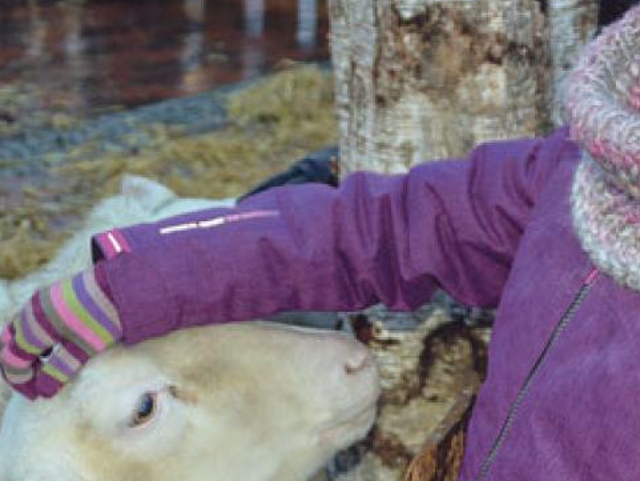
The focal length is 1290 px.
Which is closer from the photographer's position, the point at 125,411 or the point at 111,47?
the point at 125,411

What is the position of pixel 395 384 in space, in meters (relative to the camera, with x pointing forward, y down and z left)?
(2.56, 0.28, -0.15)

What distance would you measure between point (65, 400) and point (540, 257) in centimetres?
93

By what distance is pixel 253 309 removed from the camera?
77.7 inches

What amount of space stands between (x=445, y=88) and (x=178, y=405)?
0.73 m

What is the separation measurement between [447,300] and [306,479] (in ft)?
1.42

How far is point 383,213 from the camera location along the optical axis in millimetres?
1967

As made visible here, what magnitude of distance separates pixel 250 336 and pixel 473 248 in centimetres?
55

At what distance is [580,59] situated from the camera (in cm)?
173

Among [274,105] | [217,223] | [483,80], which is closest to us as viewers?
[217,223]

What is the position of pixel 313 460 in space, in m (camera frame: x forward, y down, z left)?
(2.41, 0.40, 0.01)

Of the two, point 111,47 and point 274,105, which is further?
point 111,47

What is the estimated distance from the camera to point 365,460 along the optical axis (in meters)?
2.71

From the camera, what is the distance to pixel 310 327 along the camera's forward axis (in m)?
2.65

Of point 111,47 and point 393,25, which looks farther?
point 111,47

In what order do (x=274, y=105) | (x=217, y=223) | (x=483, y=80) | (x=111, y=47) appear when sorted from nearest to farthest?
(x=217, y=223)
(x=483, y=80)
(x=274, y=105)
(x=111, y=47)

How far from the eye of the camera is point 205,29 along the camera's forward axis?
8.31m

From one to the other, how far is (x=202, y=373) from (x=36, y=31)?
6.31 meters

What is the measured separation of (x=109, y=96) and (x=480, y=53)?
4.98m

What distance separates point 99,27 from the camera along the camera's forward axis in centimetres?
839

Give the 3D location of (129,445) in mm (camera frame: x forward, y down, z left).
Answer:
(2299, 356, 329)

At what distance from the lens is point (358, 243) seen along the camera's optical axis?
1943 mm

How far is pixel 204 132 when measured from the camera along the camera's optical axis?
6.10 metres
